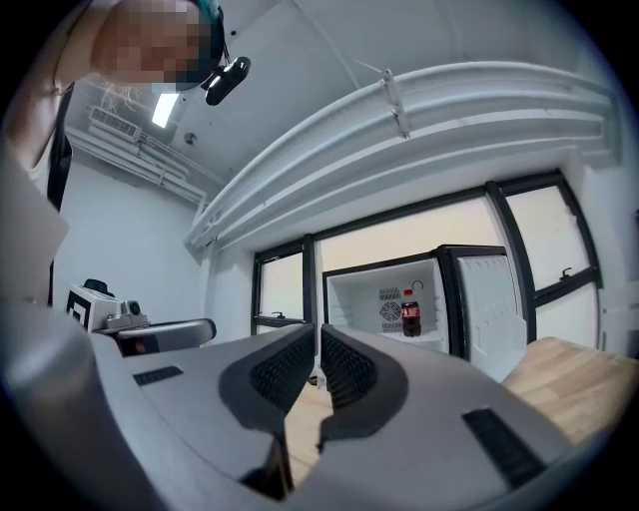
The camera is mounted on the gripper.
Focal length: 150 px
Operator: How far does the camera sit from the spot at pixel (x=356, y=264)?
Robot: 1.25 m
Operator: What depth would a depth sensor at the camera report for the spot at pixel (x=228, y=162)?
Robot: 2.07 m
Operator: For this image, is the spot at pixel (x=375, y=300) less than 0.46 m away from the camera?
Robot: no
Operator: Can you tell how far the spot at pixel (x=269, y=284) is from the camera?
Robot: 1.78 m
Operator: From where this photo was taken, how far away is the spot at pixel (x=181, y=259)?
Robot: 1.90 m
